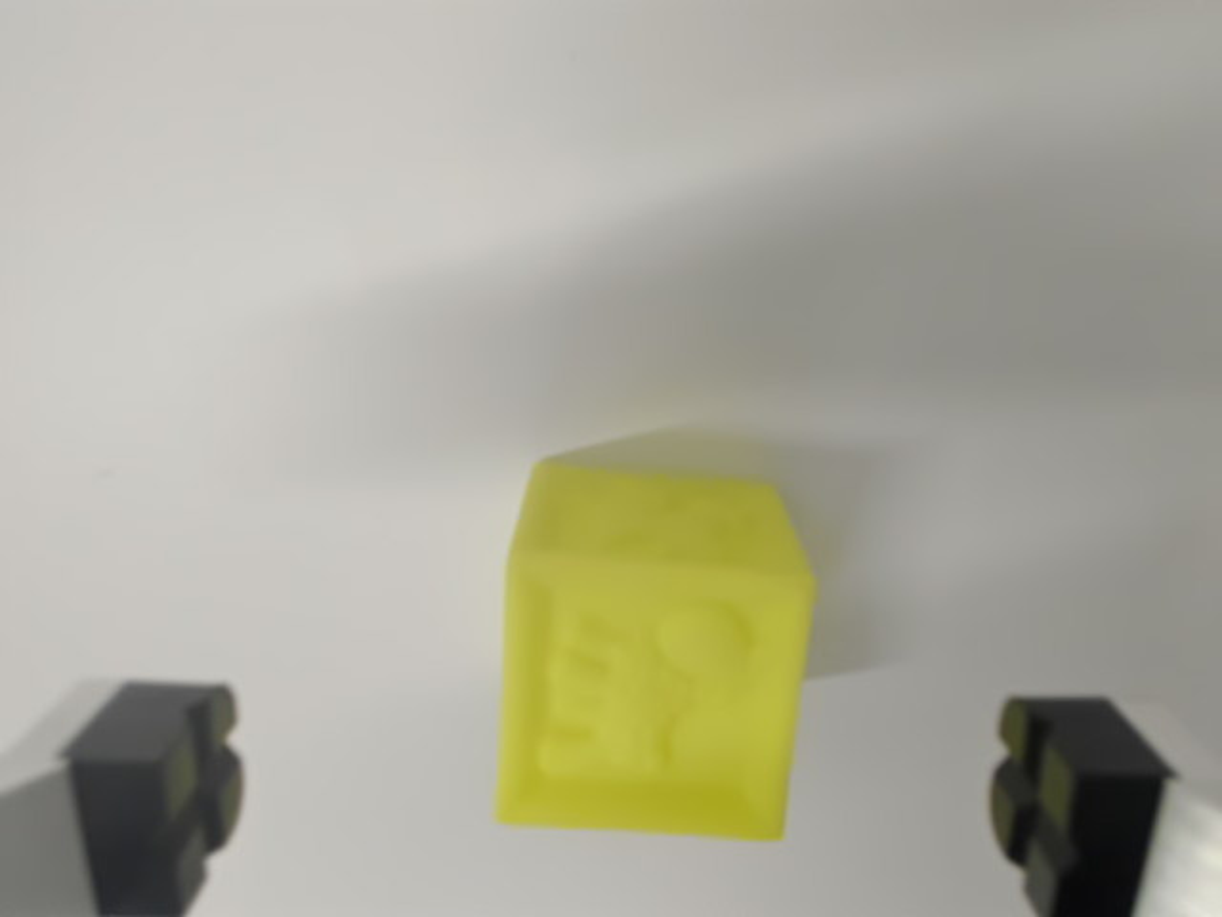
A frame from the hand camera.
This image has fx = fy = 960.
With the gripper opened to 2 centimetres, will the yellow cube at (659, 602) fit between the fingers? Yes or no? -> No.
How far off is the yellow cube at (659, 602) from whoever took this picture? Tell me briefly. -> Seen from the camera, the yellow cube at (659, 602) lies at a depth of 168 millimetres.
